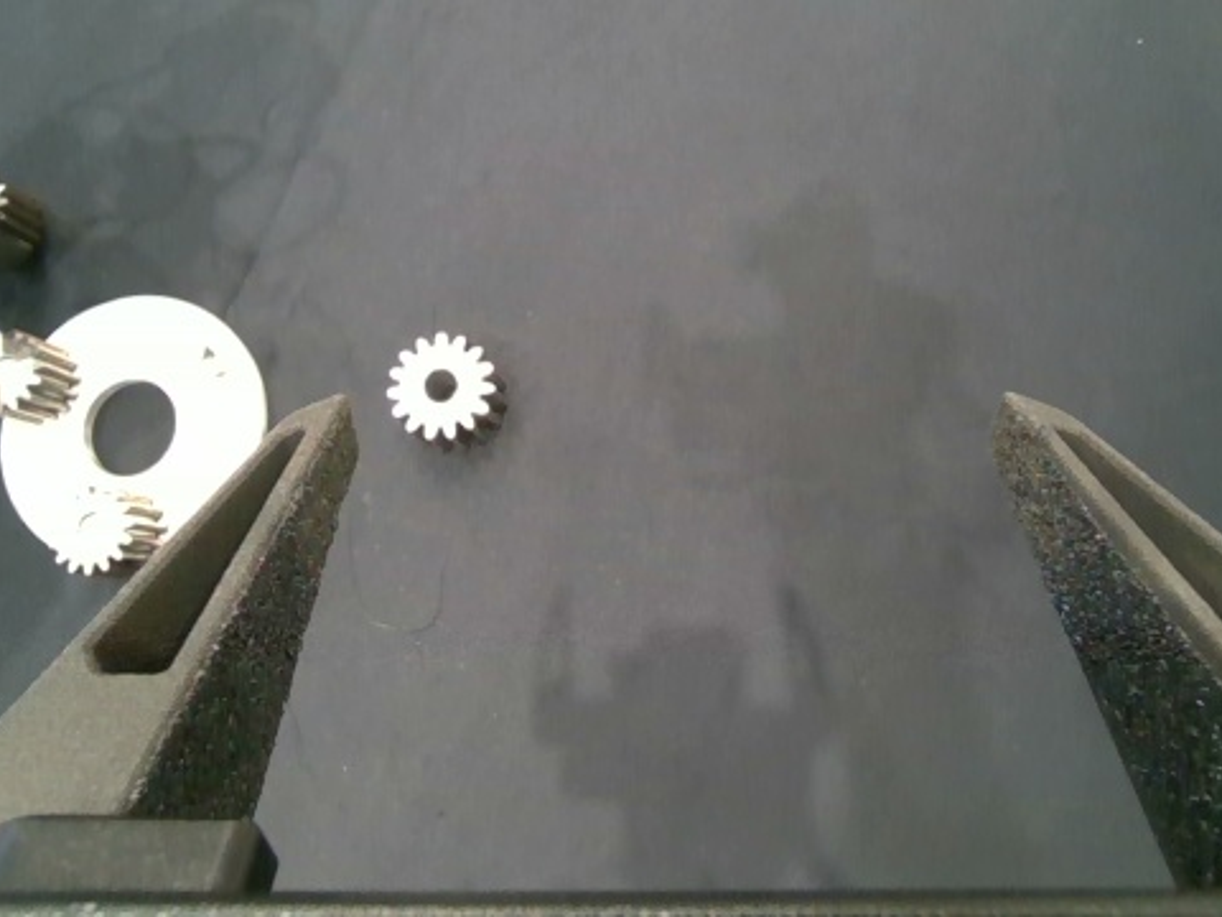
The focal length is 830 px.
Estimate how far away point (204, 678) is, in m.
0.077
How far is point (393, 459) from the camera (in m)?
0.406
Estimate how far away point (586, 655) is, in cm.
38.2
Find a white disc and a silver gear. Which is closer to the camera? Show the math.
White disc: pixel (146, 340), depth ≈ 42.0 cm
Silver gear: pixel (118, 533), depth ≈ 37.8 cm
Comparison: 37.8 < 42.0
Closer: silver gear
